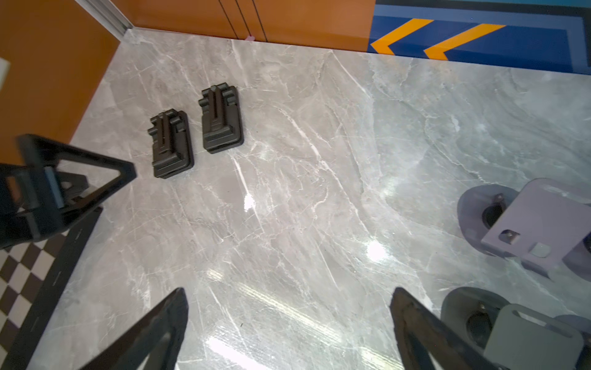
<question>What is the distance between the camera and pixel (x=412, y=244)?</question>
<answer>27.7 cm</answer>
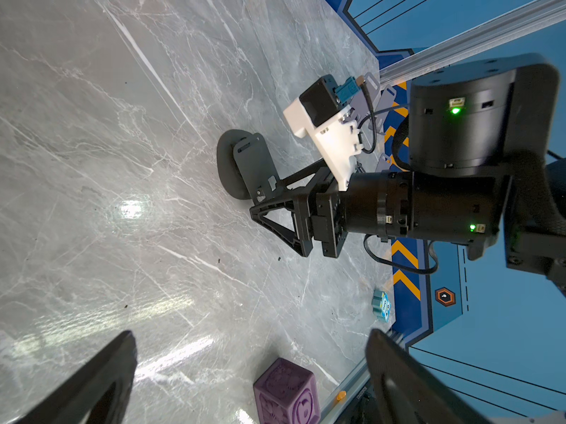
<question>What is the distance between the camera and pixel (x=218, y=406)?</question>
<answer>24.9 cm</answer>
